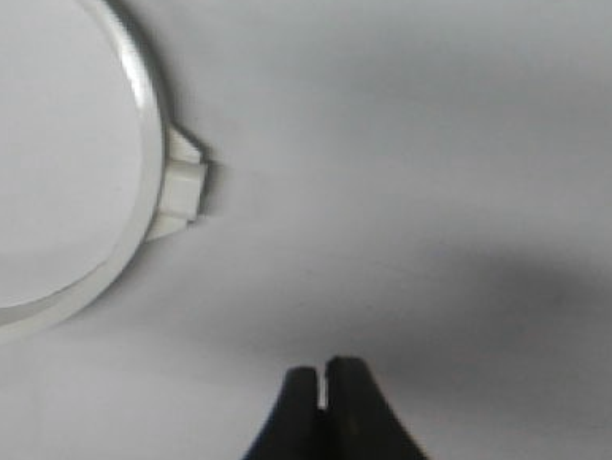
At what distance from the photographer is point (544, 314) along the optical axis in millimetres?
254

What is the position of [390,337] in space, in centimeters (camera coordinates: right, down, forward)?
(2.8, 3.5, 25.4)

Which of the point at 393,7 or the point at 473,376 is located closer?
the point at 393,7

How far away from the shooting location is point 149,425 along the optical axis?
25.9 cm

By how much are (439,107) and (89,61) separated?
0.108 m

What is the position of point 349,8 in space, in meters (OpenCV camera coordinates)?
(0.013, -0.066, 0.232)

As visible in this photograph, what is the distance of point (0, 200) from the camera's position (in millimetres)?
246

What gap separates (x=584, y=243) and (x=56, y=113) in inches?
6.72

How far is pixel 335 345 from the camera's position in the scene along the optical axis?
253mm

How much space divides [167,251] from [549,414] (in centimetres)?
13.7

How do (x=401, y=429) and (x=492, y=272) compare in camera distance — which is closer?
(x=401, y=429)

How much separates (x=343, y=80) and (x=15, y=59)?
0.099 meters

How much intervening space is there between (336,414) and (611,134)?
0.586 ft

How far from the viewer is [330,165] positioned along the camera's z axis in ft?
0.791

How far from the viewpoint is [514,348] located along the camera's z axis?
256 mm

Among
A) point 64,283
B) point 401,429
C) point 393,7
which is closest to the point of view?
point 401,429

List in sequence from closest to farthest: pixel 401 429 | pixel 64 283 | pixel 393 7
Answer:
pixel 401 429 → pixel 393 7 → pixel 64 283

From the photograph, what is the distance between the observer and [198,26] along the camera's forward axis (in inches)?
9.17

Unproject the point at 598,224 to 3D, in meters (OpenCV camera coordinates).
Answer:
(0.093, -0.002, 0.248)

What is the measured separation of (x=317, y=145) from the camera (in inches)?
9.44

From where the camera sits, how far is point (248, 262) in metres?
0.248

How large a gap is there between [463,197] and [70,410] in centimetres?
14.5
